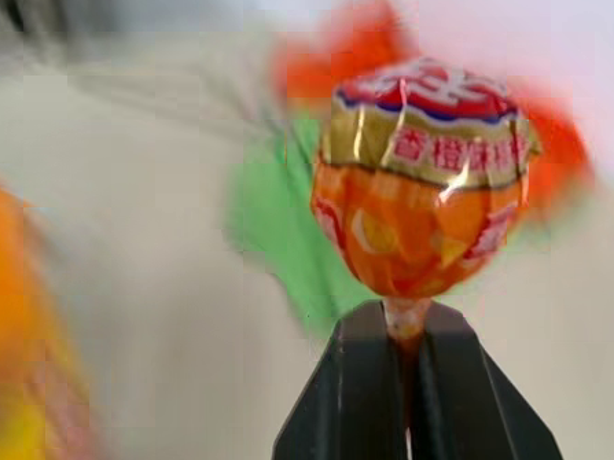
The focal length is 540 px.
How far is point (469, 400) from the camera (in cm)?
6.8
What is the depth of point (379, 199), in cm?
7.1
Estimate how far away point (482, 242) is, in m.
0.072
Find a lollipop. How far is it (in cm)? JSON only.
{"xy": [427, 143], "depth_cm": 7.0}
